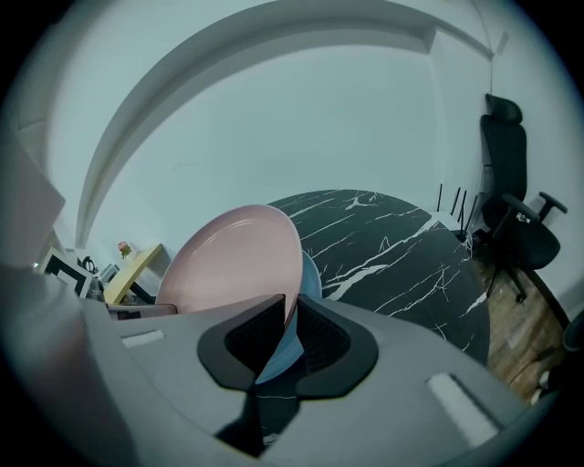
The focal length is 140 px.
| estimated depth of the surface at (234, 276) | 0.167 m |
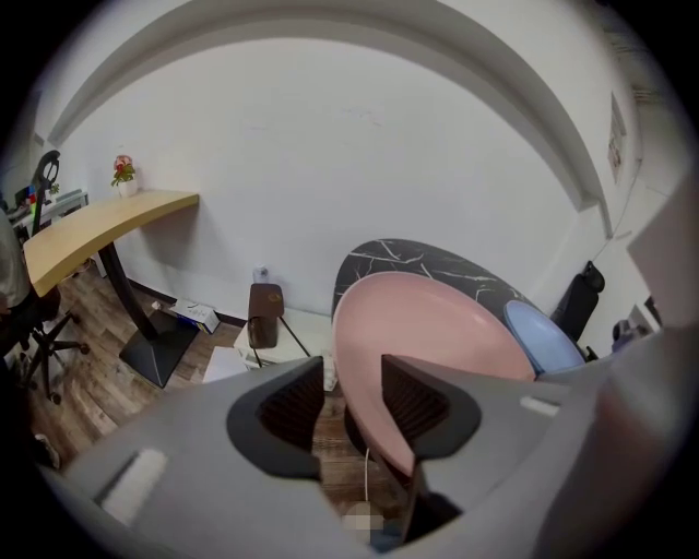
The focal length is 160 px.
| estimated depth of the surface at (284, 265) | 0.622 m |
